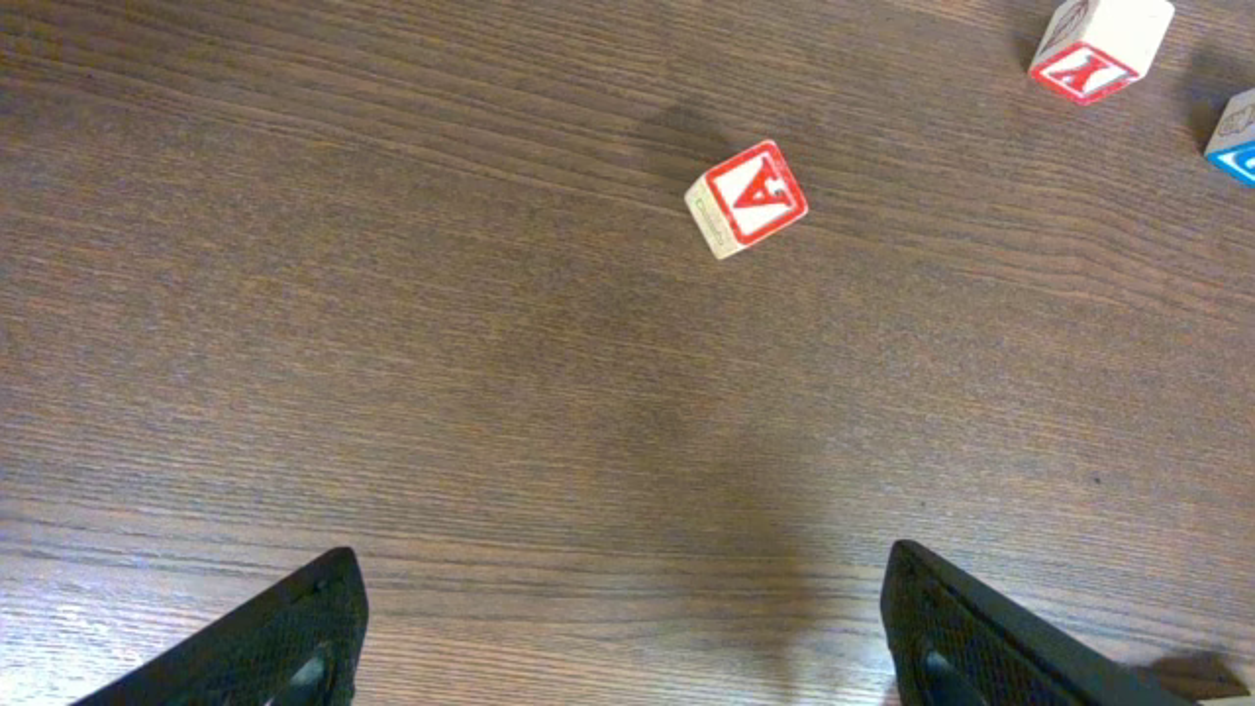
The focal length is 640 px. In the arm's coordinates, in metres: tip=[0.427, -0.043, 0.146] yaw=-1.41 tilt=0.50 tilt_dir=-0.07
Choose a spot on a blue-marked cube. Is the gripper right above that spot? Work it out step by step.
Blue-marked cube: pixel (1222, 148)
Going straight down, the gripper lands at: (578, 452)
Gap right in the image ~ 0.278 m
Gap up in the image ~ 0.131 m
Image right, in the arm's axes = (cos(yaw), sin(yaw)) = (cos(-1.41), sin(-1.41)) = (0.160, -0.987)
Image up, in the arm's axes = (-sin(yaw), cos(yaw)) = (0.987, 0.160)
Move = gap right * image right + gap up * image up = 0.278 * (0.160, -0.987) + 0.131 * (0.987, 0.160) = (0.174, -0.253) m
Target = tip + move = (0.427, -0.043) + (0.174, -0.253) = (0.601, -0.296) m
Length of the move = sqrt(0.174**2 + (-0.253)**2) = 0.307 m
Lined up (within 0.02 m)? 0.307 >= 0.02, so no
